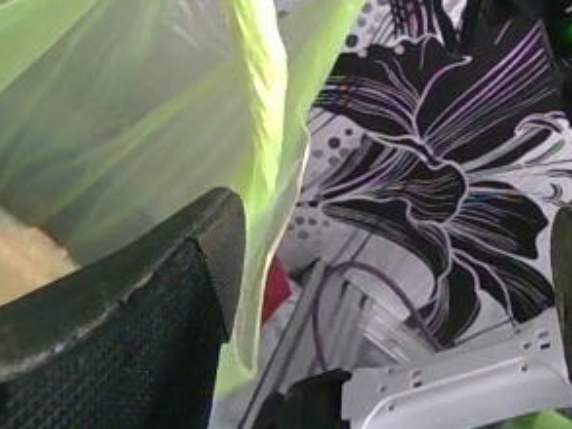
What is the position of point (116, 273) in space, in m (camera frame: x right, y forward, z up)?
(-0.022, 0.106, -0.008)

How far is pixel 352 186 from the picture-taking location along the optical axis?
0.923m

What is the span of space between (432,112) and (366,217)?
0.172 metres

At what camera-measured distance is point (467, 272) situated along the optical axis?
0.938 m

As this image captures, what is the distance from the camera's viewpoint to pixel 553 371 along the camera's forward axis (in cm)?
49.8

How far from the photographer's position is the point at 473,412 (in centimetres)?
55.0

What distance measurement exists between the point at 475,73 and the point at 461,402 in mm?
382

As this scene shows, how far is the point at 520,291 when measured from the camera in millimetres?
930

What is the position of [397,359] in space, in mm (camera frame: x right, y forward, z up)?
(142, 970, -183)

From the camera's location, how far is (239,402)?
0.793m

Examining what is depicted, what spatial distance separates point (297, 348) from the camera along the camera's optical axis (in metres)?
0.879

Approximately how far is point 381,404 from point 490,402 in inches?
3.75

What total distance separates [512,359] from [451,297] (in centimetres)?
44.6

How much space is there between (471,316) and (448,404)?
43.0cm

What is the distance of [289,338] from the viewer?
0.879m

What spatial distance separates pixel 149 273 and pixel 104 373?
0.019 m

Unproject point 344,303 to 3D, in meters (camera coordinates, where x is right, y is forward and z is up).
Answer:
(0.076, 0.972, -0.111)

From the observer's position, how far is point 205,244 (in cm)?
12.8
